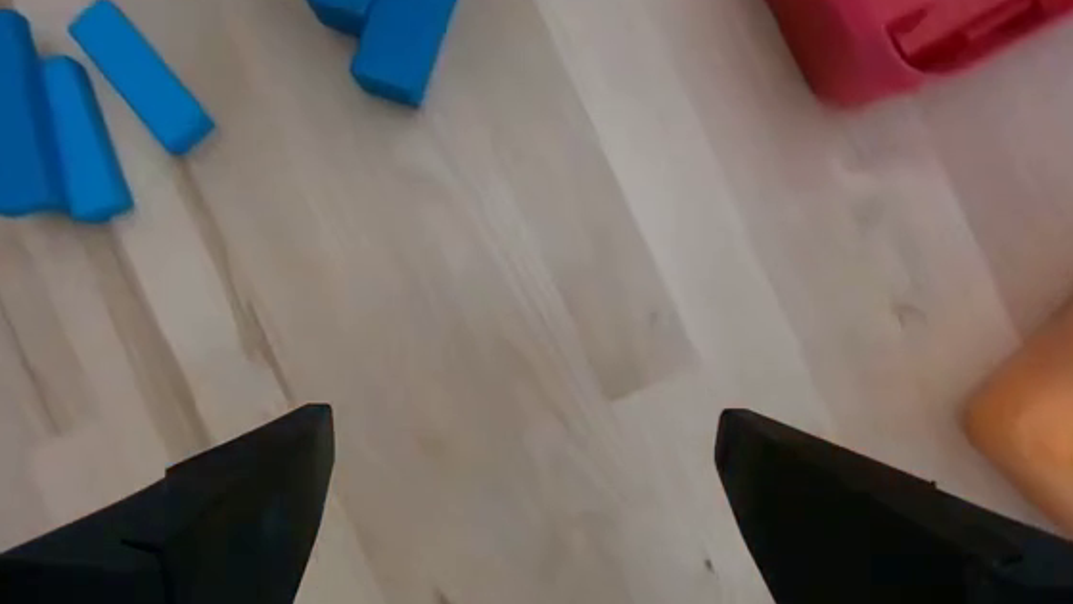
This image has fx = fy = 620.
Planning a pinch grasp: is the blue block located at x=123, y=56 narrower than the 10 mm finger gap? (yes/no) no
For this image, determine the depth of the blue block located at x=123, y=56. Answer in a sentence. Relative to the camera, the blue block located at x=123, y=56 sits at a depth of 292 mm.
